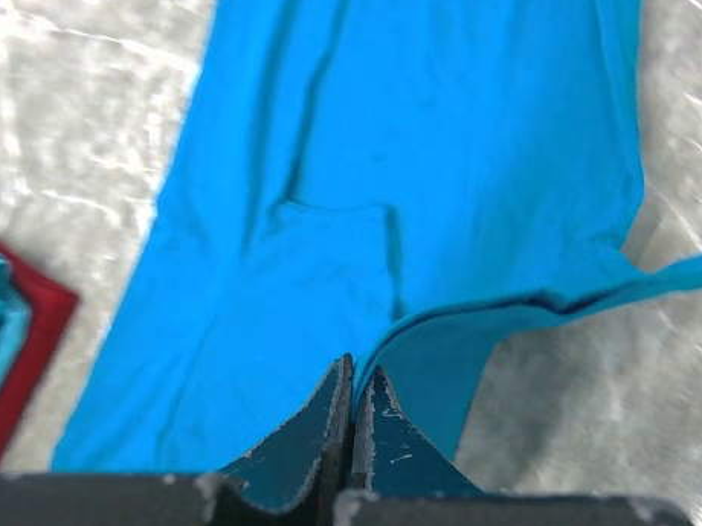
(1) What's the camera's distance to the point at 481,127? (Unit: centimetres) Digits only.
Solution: 34.8
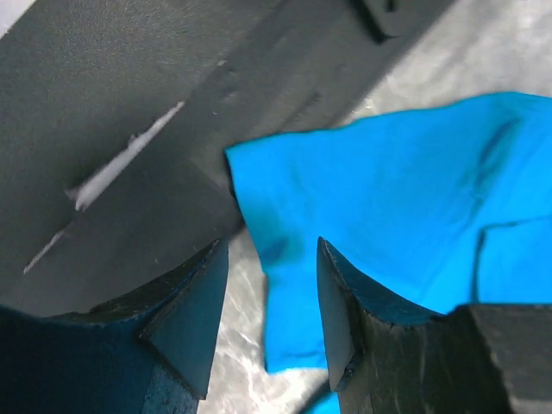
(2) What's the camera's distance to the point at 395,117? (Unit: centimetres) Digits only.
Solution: 19.1
